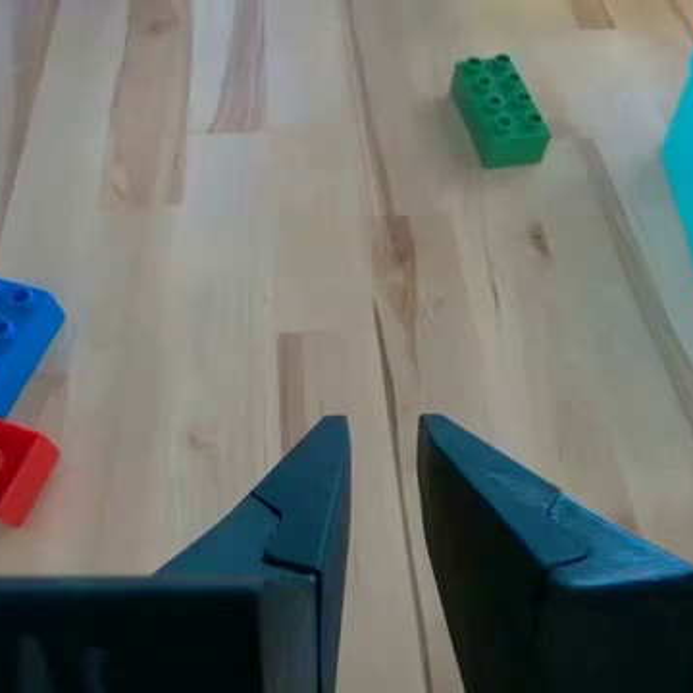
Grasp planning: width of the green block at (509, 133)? 3.5 cm
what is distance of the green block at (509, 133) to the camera 31.2 cm
